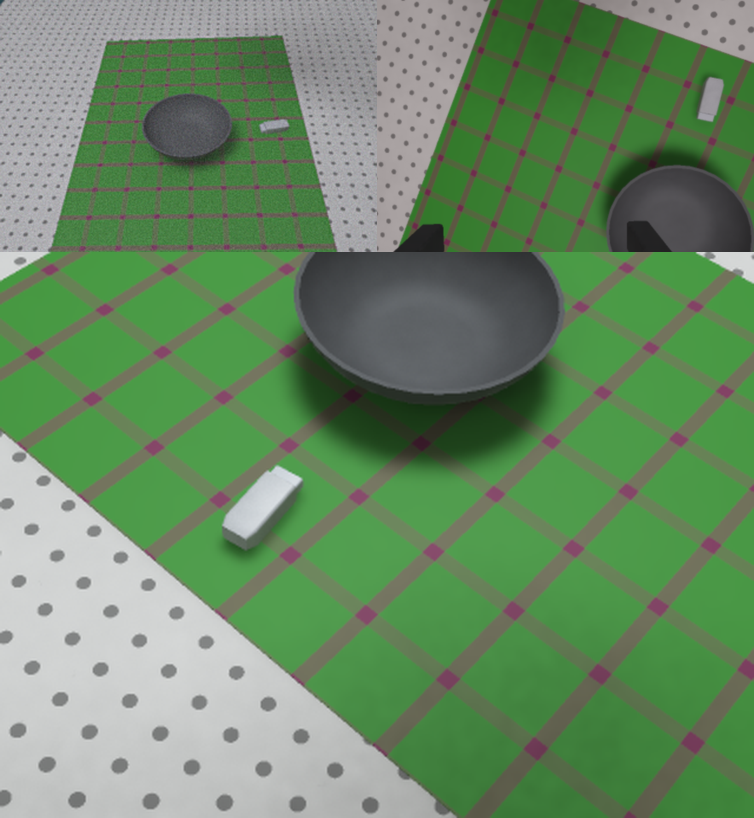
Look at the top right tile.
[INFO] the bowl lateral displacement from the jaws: 15.8 cm right
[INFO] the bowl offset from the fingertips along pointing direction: 22.4 cm
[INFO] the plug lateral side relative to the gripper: Right
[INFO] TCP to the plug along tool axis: 21.9 cm
